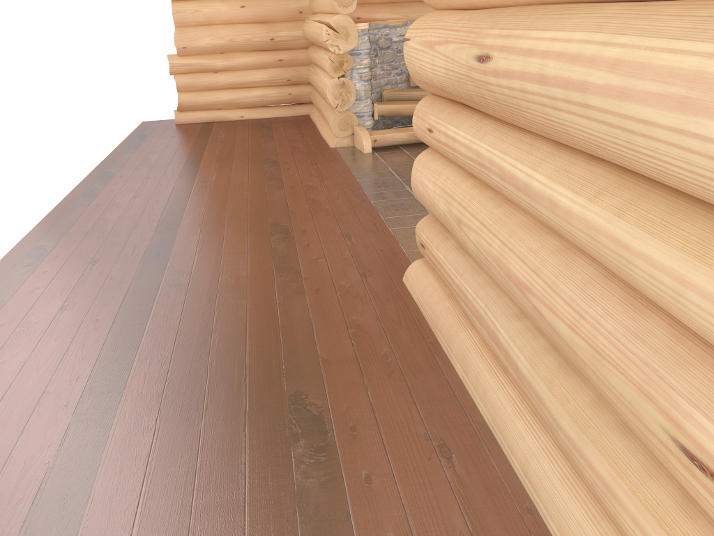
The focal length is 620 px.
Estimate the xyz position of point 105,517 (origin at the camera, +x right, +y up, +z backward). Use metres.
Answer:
(-0.91, -0.90, -2.24)

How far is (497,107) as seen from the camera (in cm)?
241

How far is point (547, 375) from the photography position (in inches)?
87.9

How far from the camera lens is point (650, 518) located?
5.37ft

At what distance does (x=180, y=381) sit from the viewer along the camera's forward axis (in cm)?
306

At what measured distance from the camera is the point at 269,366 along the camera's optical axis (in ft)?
10.3

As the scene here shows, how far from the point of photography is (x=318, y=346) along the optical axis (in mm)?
3311

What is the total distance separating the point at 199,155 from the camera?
26.6 ft

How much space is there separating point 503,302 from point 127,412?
1773 mm

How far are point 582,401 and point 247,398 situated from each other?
153 cm

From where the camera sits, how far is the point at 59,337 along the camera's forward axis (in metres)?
3.56

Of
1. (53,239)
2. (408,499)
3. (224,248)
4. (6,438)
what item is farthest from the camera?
(53,239)

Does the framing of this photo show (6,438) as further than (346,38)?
No

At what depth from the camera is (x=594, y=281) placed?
6.19 feet

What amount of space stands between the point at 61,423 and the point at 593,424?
88.4 inches

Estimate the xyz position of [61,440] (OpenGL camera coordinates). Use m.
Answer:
(-1.28, -0.74, -2.67)

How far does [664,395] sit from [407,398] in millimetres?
1472

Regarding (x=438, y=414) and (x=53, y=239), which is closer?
(x=438, y=414)

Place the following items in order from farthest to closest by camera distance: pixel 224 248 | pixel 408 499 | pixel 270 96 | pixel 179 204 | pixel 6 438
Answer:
pixel 270 96, pixel 179 204, pixel 224 248, pixel 6 438, pixel 408 499

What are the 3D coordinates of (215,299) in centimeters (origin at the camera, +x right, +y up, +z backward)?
(-90, -20, -393)

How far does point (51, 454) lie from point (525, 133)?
233cm

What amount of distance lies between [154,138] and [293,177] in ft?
12.4
